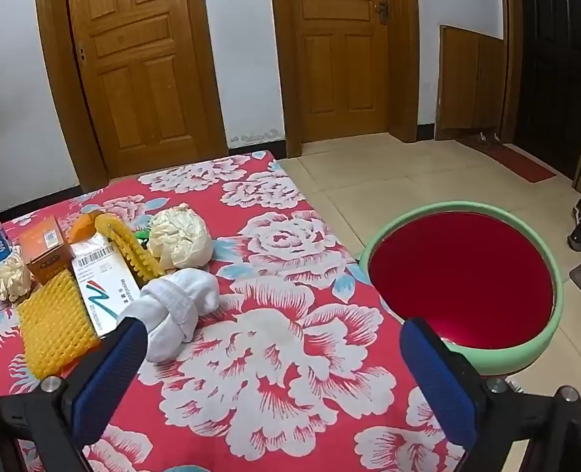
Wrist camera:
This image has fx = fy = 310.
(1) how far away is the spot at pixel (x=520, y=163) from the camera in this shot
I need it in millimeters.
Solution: 1758 millimeters
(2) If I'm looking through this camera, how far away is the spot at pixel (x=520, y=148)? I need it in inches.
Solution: 78.6 inches
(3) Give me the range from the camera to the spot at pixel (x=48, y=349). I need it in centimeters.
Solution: 17.7 centimeters
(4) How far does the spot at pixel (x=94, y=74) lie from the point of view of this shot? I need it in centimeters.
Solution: 147.3 centimeters
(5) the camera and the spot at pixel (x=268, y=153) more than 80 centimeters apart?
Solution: no
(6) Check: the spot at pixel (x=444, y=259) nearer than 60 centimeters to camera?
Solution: yes
